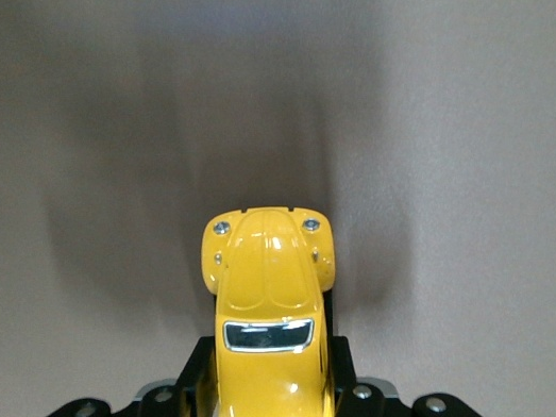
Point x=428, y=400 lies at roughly 4.2 inches from the camera.
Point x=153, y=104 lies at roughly 6.0 inches from the camera.
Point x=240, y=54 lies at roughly 5.8 inches from the camera.
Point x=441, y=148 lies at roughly 5.9 inches from the camera.
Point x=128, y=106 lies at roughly 6.1 inches from the camera.
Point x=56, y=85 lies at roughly 6.1 inches from the camera.
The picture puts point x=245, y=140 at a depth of 6.0 inches.
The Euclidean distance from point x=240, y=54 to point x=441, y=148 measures 3.2 inches.
